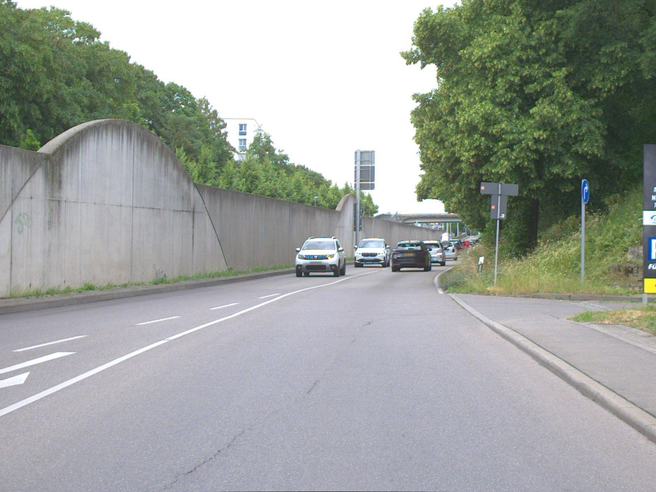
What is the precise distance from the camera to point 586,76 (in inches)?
1692

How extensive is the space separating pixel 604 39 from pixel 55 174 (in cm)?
1807

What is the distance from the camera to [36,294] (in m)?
31.0

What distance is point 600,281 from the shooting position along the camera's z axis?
34327mm

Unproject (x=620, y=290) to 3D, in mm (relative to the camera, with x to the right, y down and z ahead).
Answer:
(7026, 1074, 33850)

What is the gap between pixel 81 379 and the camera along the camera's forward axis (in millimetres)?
14589

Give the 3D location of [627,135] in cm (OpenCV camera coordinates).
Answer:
(941, -343, 4408)

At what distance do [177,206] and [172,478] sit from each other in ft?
119

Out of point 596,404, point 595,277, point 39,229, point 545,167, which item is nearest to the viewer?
point 596,404

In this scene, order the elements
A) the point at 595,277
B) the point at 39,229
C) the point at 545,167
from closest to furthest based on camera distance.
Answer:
the point at 39,229, the point at 595,277, the point at 545,167

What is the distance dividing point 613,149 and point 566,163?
1.42m

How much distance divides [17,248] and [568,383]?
60.3ft

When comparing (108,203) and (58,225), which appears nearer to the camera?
(58,225)

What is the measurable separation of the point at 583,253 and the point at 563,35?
7.87m

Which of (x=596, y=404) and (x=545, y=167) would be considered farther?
(x=545, y=167)

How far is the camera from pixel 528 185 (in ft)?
122

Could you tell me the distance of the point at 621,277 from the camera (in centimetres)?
3740

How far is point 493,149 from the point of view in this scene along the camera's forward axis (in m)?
41.6

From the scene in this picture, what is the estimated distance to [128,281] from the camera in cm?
3879

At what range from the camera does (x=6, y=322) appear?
2420 centimetres

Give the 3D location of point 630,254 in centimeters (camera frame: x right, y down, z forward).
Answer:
(820, 24, 3812)

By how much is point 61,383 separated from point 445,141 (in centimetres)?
3114
